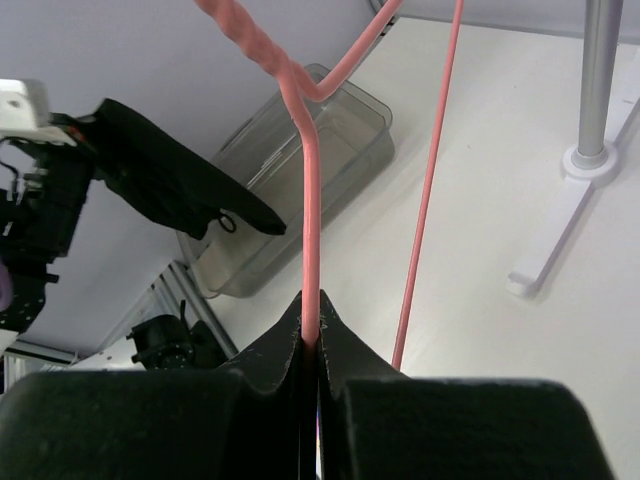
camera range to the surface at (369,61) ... 81.2 centimeters
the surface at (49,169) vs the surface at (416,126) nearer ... The surface at (49,169)
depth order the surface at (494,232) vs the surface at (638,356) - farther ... The surface at (494,232)
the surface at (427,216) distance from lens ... 57.3 centimeters
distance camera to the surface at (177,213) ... 51.9 centimeters
